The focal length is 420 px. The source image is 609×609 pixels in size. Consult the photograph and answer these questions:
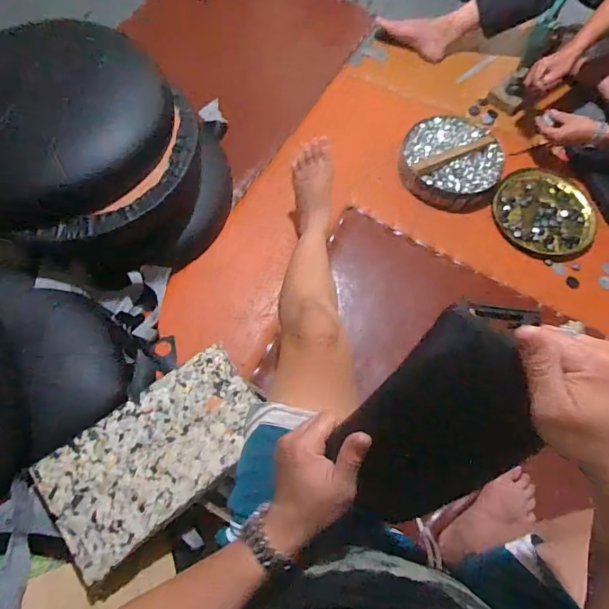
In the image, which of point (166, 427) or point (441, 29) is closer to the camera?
point (166, 427)

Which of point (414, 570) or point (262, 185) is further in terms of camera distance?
point (262, 185)

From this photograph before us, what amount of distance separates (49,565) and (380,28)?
150.3 centimetres

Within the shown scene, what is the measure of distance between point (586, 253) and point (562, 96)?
1.833 feet

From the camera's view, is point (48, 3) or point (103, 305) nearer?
point (103, 305)

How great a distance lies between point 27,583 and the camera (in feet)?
2.100

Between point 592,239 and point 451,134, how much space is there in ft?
1.415

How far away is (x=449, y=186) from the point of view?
40.74 inches

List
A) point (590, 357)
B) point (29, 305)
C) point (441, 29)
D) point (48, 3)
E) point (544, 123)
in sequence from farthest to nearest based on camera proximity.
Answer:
point (48, 3) → point (441, 29) → point (544, 123) → point (29, 305) → point (590, 357)

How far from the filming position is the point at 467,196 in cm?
103.1

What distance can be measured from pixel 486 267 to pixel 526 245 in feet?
0.376

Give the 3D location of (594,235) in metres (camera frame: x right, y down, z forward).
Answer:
(0.708, -0.168, 1.013)

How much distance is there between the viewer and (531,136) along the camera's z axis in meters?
1.124

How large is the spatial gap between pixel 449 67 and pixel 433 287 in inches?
29.48

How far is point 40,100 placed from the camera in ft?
2.544

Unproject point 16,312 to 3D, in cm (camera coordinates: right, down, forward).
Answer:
(-50.5, 1.3, 73.0)

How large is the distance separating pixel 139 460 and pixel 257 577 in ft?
1.213

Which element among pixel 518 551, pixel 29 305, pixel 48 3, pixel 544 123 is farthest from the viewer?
pixel 48 3

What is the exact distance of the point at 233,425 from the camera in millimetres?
715

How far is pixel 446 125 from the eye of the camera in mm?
1084

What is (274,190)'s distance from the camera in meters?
1.032

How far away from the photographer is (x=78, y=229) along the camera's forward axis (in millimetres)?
767

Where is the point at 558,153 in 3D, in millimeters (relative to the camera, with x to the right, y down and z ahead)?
(681, -403, 1113)
